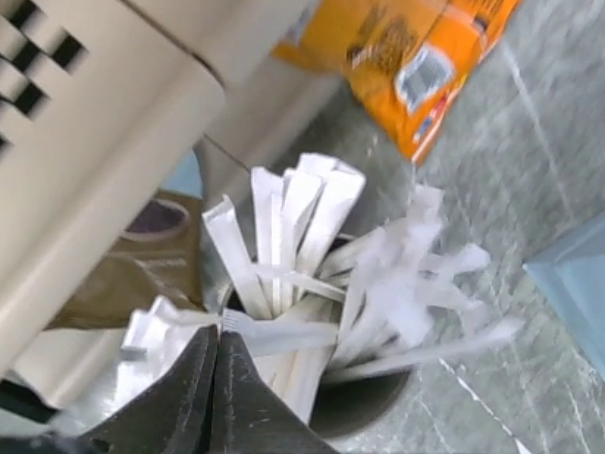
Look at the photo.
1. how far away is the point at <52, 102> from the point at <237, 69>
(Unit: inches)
3.0 in.
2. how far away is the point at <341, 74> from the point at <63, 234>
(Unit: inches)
9.5 in.
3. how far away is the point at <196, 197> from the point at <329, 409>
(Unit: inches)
7.0 in.
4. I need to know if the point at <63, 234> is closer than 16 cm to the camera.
No.
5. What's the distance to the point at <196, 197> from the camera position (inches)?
15.7 in.
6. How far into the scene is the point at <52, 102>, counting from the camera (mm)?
225 mm.
